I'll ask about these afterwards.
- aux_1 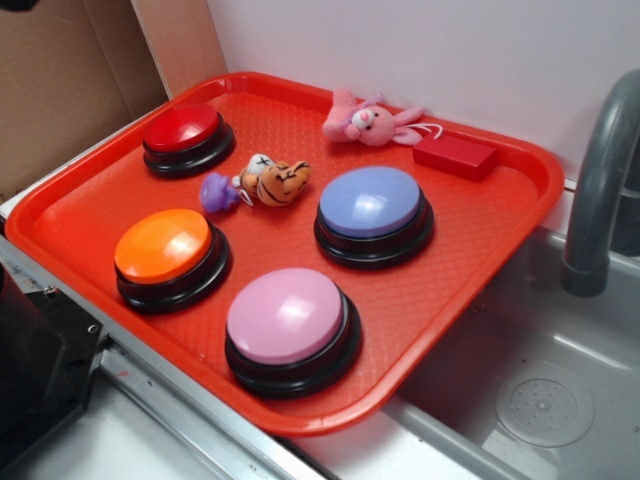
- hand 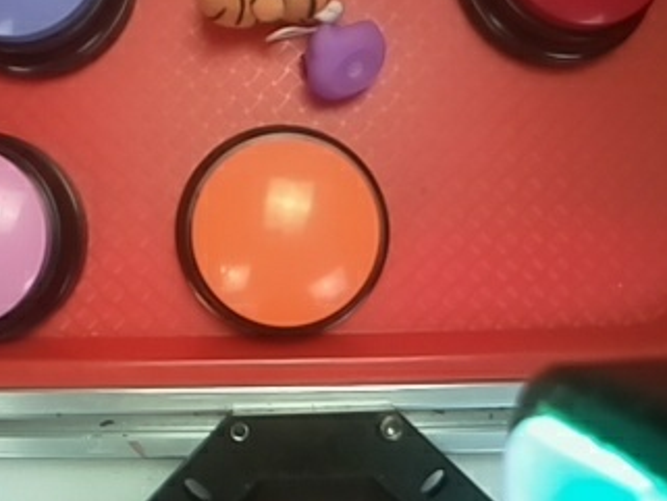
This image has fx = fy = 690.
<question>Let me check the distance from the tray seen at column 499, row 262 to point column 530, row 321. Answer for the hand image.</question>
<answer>approx 0.028 m</answer>
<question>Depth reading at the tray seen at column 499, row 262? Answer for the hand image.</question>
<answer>The tray seen at column 499, row 262 sits about 0.301 m away.</answer>
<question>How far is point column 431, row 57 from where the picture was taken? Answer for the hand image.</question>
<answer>0.297 m.</answer>
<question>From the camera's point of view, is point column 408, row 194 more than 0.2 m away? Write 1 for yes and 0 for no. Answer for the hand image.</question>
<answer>1</answer>
